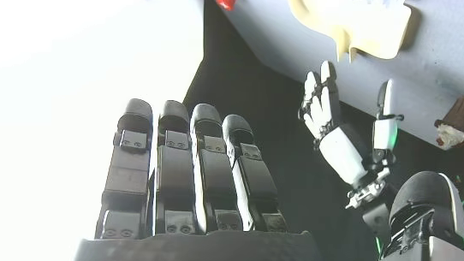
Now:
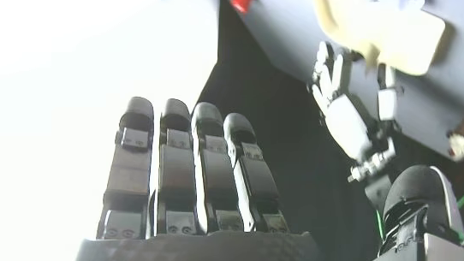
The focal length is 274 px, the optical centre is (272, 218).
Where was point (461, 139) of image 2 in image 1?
[450, 129]
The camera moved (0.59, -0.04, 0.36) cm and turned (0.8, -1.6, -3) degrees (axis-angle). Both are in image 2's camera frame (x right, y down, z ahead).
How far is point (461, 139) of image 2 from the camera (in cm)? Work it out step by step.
Match in image 1: (450, 129)
Lens distortion: too large to triangulate
Depth by eye ≈ 42.3 cm
